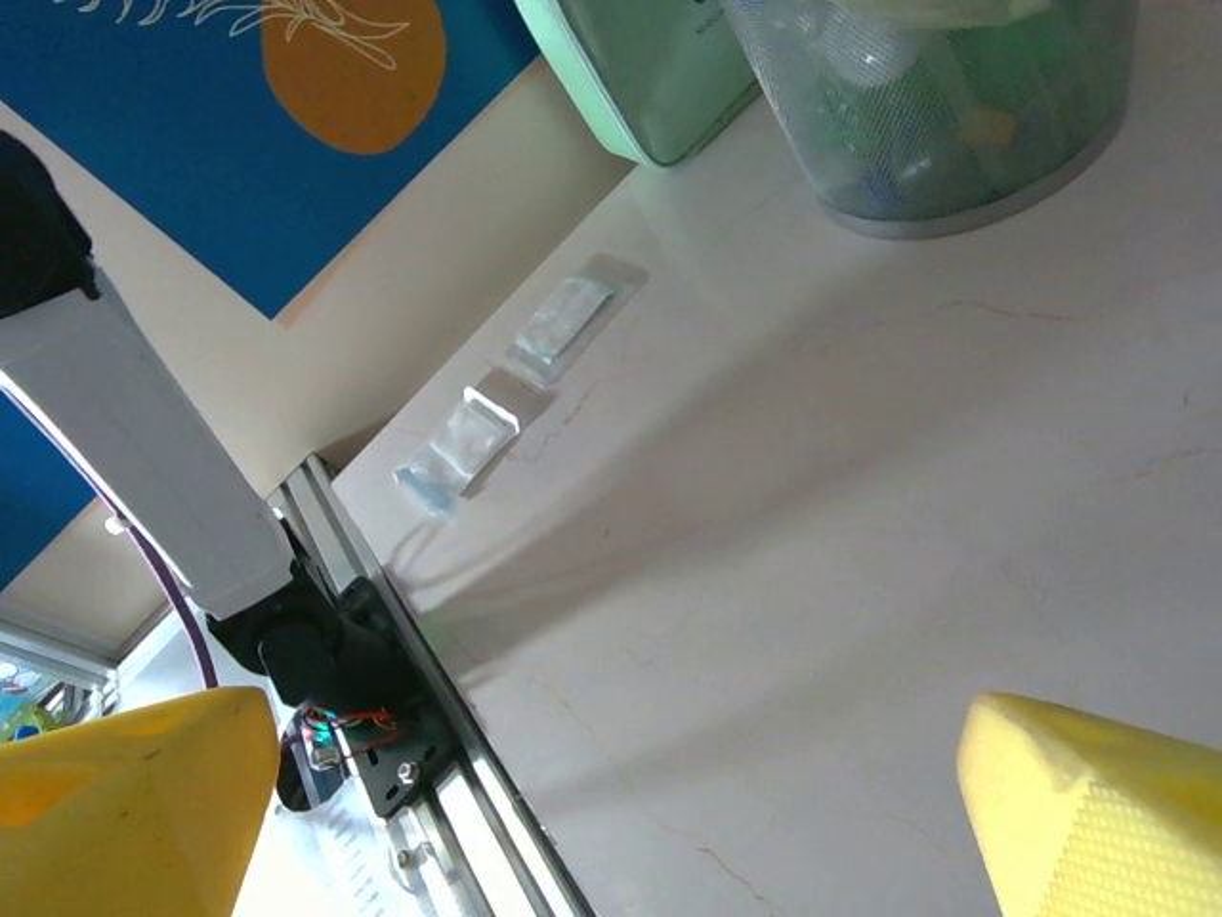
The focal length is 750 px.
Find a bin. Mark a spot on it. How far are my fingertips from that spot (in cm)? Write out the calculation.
Where the fingertips would meet: pixel (618, 727), depth ≈ 9.4 cm
Bin: pixel (936, 117), depth ≈ 45.3 cm
Forward = object depth - fingertip depth = 45.3 - 9.4 = 35.9 cm
Right of the fingertips ≈ 19.9 cm
Down from the fingertips ≈ -24.1 cm
Distance = √(forward² + right² + down²) = √(35.9² + 19.9² + (-24.1)²) = 47.6 cm
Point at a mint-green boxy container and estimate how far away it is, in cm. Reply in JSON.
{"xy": [640, 77], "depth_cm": 65.0}
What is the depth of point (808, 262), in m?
0.563
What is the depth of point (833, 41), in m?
0.444
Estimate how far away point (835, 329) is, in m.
0.514
